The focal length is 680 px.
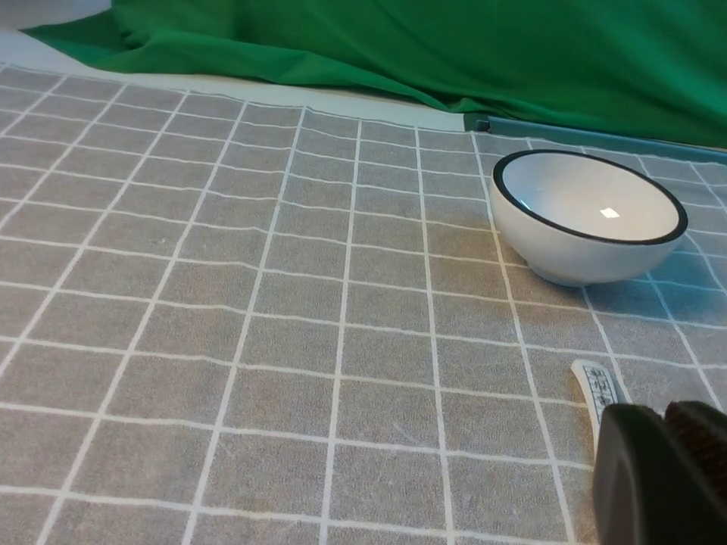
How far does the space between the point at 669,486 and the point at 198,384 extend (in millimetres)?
248

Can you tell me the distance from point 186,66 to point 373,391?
15.42 inches

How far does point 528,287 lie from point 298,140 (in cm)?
22.1

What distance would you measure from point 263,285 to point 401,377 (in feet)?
0.315

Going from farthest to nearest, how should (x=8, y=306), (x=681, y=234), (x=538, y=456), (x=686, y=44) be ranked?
(x=686, y=44) > (x=681, y=234) > (x=8, y=306) > (x=538, y=456)

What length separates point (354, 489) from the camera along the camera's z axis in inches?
10.69

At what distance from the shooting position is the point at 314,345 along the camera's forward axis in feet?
1.112

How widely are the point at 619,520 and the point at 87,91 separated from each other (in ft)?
1.787

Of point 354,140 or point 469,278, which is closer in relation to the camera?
point 469,278

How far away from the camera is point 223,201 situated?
1.443ft

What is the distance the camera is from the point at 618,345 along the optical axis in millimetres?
368

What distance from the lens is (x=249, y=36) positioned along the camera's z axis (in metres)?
0.605

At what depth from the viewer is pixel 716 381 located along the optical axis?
1.161ft

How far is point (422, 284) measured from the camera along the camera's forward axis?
394 mm

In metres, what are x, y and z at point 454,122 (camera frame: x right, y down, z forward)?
(0.080, -0.132, 0.597)

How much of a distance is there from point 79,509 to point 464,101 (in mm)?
474

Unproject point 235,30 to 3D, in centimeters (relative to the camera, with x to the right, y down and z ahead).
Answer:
(-11.1, -20.9, 60.1)

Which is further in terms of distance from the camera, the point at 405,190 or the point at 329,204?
the point at 405,190

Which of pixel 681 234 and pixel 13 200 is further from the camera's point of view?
pixel 13 200

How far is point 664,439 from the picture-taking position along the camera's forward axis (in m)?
0.099

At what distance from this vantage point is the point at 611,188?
433 millimetres

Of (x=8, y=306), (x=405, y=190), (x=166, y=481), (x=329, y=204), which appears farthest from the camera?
(x=405, y=190)

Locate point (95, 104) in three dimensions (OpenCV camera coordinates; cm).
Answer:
(-20.2, -12.7, 53.0)
